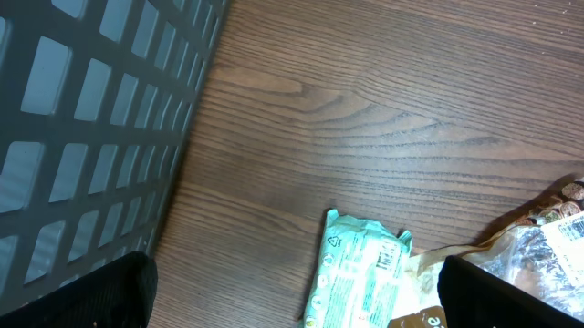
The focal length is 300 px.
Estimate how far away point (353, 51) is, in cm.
27.7
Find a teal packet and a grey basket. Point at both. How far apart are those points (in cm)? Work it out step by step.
Teal packet: at (363, 255), depth ≈ 25.7 cm
Grey basket: at (106, 60), depth ≈ 13.0 cm
Gap across the image ≈ 19.1 cm
Depth gap = 25.7 − 13.0 = 12.7 cm
Straight-line distance = √(gap across the image² + depth gap²) = √(19.1² + 12.7²) = 22.9 cm
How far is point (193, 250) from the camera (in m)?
0.292
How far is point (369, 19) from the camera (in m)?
0.275
